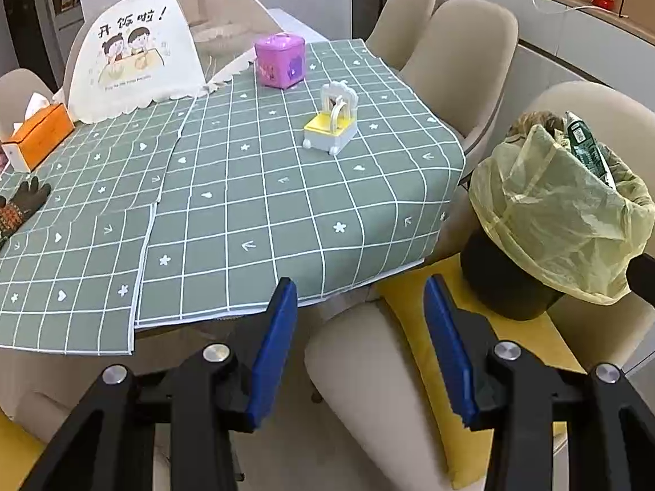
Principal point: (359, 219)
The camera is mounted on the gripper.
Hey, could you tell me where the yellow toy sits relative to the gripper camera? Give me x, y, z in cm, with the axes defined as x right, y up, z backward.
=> [-4.0, 9.3, -46.5]
